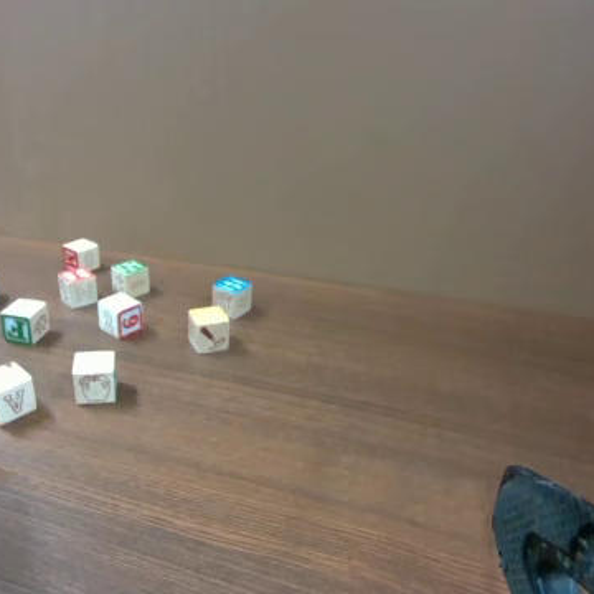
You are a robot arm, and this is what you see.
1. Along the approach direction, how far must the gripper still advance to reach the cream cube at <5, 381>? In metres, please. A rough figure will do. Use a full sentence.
Measured along the approach axis, the fingertips are short of the cream cube at <5, 381> by 0.25 metres.
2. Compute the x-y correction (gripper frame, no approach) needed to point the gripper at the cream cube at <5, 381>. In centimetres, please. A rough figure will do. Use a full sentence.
The alignment correction needed for the cream cube at <5, 381> in gripper coordinates is 17 centimetres to the left and 14 centimetres down.
